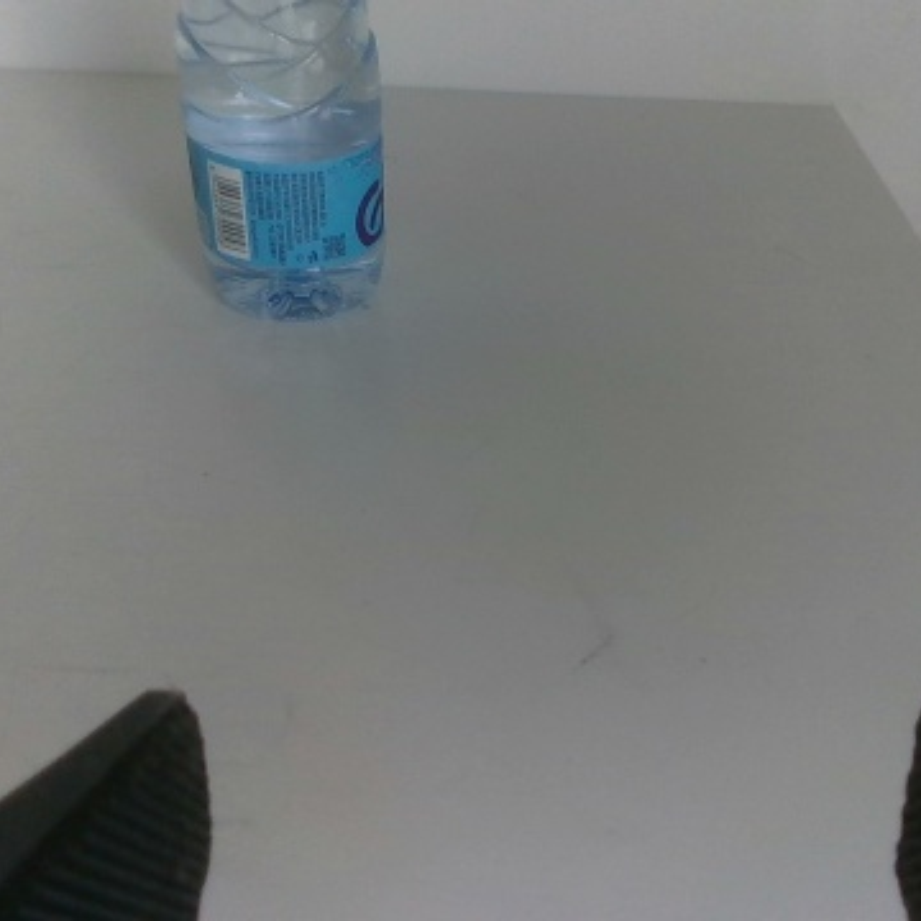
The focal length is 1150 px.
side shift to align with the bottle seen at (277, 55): Left 7.7 centimetres.
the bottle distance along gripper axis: 28.6 centimetres.
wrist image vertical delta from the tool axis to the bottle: Up 6.8 centimetres.
